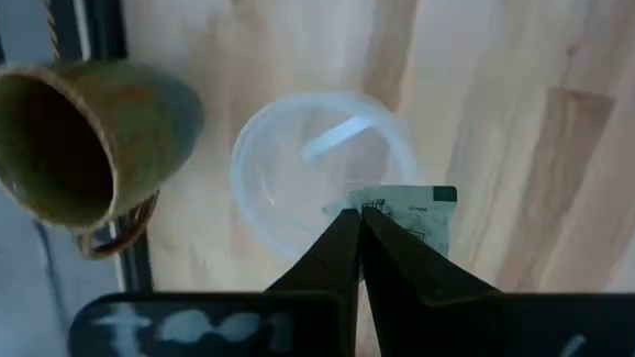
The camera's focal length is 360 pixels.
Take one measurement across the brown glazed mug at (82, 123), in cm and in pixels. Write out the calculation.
Real size ≈ 11.0 cm
Opposite edges: (29, 210), (123, 60)
Apparent size = sqrt((123 - 29)^2 + (210 - 60)^2) = 177 px
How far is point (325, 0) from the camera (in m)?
0.24
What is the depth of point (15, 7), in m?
0.29
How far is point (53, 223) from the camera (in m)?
0.22
